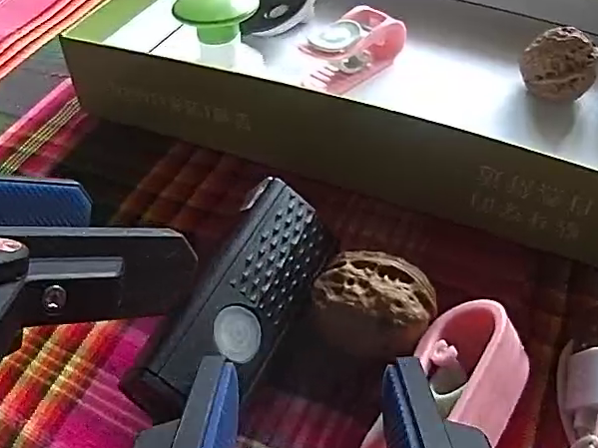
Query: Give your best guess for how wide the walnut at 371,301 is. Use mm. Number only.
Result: 28
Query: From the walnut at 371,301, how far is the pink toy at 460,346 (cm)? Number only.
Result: 2.3
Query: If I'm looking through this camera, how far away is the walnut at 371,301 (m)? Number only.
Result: 0.137
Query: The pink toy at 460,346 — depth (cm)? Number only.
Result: 13.6
